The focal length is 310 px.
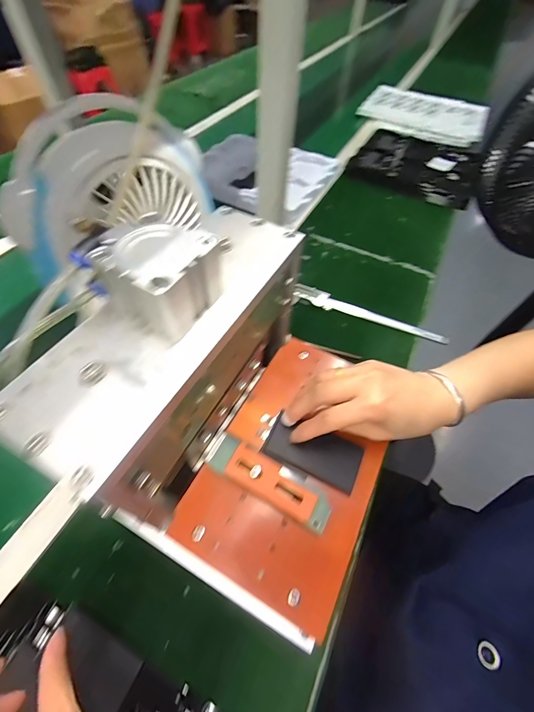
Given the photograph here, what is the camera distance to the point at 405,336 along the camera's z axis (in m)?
0.525

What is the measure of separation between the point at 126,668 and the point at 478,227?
2.513 ft

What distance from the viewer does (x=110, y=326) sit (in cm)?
19.1

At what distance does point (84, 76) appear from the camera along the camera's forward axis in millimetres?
1900

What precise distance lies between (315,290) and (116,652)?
20.16 inches

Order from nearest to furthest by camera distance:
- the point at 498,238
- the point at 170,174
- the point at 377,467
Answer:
the point at 377,467
the point at 170,174
the point at 498,238

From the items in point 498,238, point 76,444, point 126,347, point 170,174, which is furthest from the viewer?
point 498,238

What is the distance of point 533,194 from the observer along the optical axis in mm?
488

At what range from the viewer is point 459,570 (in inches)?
9.45

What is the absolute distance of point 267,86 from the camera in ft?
1.327

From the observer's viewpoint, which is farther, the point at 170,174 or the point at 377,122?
the point at 377,122

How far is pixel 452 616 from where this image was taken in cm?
21.4

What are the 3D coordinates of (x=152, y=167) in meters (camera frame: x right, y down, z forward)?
(-0.132, -0.218, 0.362)

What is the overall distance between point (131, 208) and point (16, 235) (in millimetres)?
120

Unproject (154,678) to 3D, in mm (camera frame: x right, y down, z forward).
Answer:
(-101, 291, 281)

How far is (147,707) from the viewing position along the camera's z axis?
0.890 ft

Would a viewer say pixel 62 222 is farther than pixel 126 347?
Yes

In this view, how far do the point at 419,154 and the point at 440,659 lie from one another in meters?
1.063

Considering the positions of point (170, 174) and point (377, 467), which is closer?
point (377, 467)

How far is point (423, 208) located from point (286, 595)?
838 mm

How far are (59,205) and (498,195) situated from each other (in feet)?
2.069

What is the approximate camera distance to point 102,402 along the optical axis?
6.47 inches

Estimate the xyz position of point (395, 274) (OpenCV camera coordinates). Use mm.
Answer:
(254, -162, 619)
